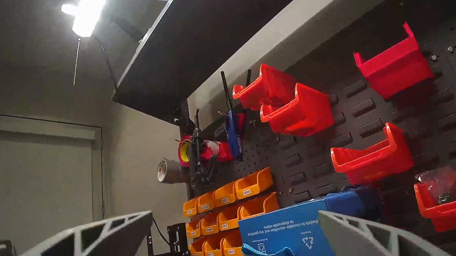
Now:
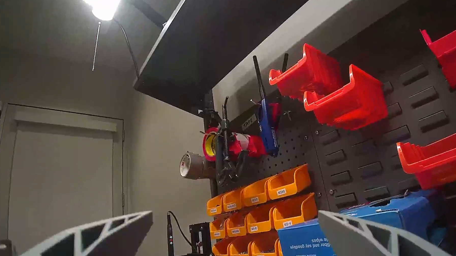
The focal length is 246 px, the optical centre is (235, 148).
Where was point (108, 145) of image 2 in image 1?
[87, 152]
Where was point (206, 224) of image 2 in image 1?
[182, 224]
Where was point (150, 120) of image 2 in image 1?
[127, 128]
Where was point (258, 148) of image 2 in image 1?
[227, 153]
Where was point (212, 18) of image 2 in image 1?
[184, 37]
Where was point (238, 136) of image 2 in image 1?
[209, 143]
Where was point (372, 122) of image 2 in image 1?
[320, 130]
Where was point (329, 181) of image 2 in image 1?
[289, 181]
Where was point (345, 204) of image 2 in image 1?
[301, 201]
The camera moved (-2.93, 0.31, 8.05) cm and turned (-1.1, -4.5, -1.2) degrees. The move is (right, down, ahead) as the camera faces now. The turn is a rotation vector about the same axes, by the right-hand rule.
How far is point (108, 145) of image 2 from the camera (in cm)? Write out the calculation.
Same point in image 1: (87, 152)
Lens distortion: too large to triangulate
Depth by eye ≈ 231.9 cm
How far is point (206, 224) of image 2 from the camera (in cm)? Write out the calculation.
Same point in image 1: (182, 224)
Lens distortion: small
With the camera's turn undone = (182, 224) rotated by (1.1, 4.5, 1.2) degrees = (201, 217)
Parallax in y = 217 − 224 = -7 px, too small to triangulate
Depth by eye ≈ 75.0 cm
